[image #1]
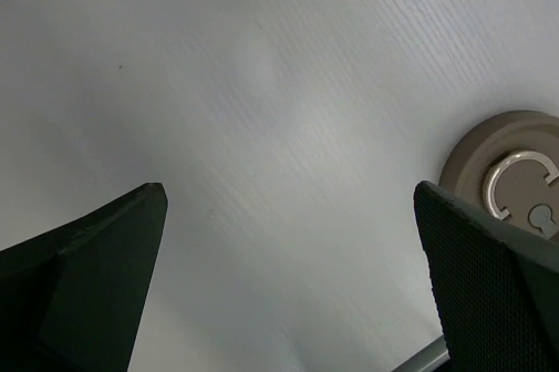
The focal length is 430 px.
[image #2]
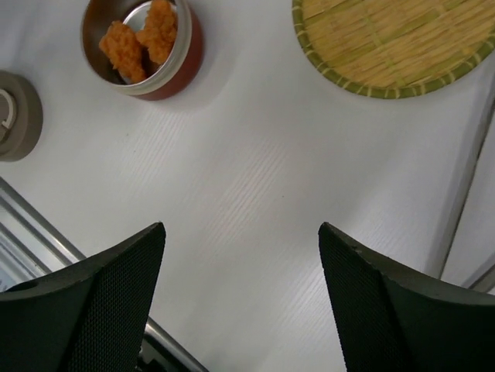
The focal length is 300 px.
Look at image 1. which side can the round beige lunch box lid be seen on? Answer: right
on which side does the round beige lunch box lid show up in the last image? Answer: left
